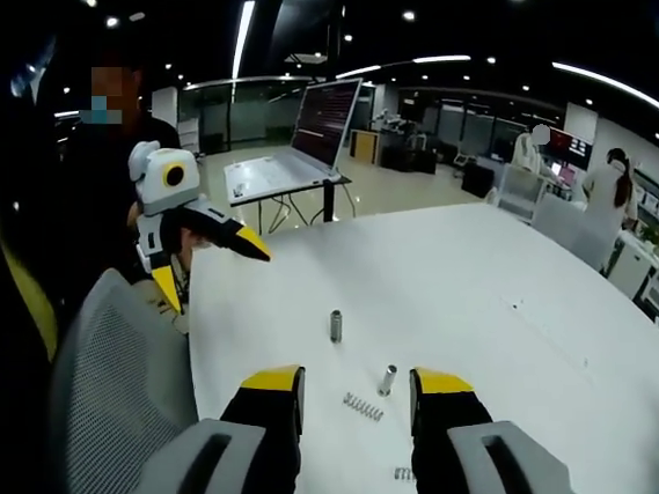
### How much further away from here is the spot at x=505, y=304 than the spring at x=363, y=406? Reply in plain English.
From the camera, the spot at x=505, y=304 is more distant than the spring at x=363, y=406 by 15.0 cm.

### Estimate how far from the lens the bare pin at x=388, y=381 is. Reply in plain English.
Judging by eye, the bare pin at x=388, y=381 is 25.0 cm from the camera.

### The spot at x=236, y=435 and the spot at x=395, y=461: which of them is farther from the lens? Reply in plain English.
Measured from the camera, the farther of the spot at x=236, y=435 and the spot at x=395, y=461 is the spot at x=395, y=461.

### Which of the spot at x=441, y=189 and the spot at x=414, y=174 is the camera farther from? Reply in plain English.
Between the spot at x=414, y=174 and the spot at x=441, y=189, the one that lies farther from the camera is the spot at x=414, y=174.

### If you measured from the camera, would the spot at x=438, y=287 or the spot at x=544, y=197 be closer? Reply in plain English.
In the depth comparison of the spot at x=438, y=287 and the spot at x=544, y=197, the closer one is the spot at x=438, y=287.

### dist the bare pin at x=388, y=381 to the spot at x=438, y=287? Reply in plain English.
From the bare pin at x=388, y=381 to the spot at x=438, y=287 it is 27.2 cm.

